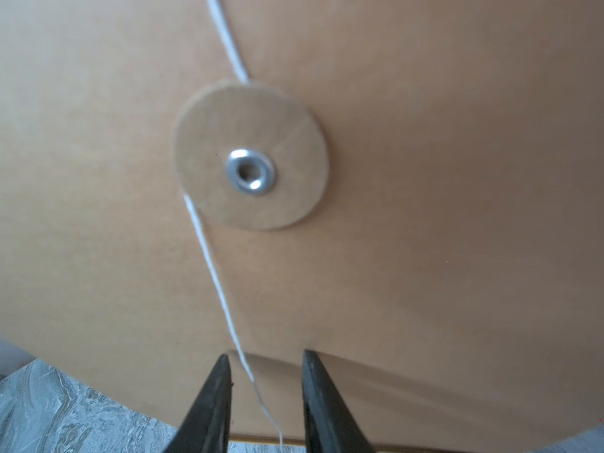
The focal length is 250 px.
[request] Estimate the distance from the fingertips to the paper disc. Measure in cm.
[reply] About 7.7 cm.
